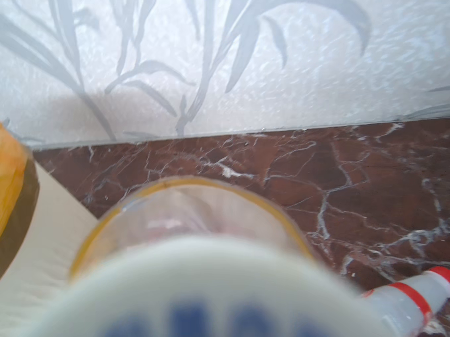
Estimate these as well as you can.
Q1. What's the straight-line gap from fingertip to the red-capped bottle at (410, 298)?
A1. 31.1 cm.

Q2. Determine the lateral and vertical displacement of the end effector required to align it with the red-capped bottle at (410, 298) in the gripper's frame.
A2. Right: 25.0 cm, down: 15.0 cm.

